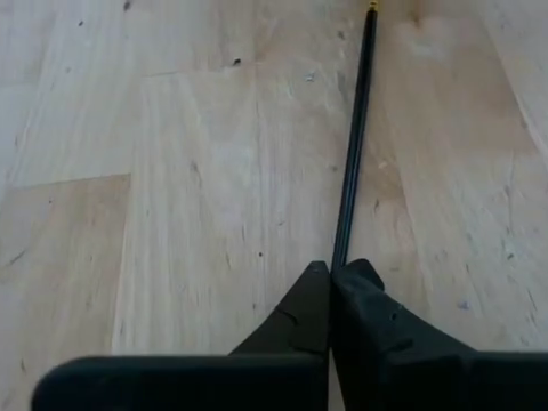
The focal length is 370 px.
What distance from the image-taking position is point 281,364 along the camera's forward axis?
0.113ft

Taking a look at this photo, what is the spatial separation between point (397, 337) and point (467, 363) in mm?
27

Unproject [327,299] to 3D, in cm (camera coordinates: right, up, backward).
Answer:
(1.2, -2.0, -7.9)

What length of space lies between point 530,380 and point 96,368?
0.136 ft

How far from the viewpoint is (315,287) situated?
0.085 m

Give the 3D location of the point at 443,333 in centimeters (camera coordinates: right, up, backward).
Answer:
(2.9, -2.2, -6.1)

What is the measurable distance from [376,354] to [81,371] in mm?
44

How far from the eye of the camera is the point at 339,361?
0.086m

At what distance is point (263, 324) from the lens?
0.225 ft

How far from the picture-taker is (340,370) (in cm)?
8.6

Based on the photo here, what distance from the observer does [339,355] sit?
86mm

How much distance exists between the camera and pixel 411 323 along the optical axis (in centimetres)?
6.6

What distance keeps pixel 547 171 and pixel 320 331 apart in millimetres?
118

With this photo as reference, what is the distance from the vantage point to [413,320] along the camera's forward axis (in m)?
0.068

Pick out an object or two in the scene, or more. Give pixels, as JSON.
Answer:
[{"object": "thin dark brush", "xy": [353, 148]}]
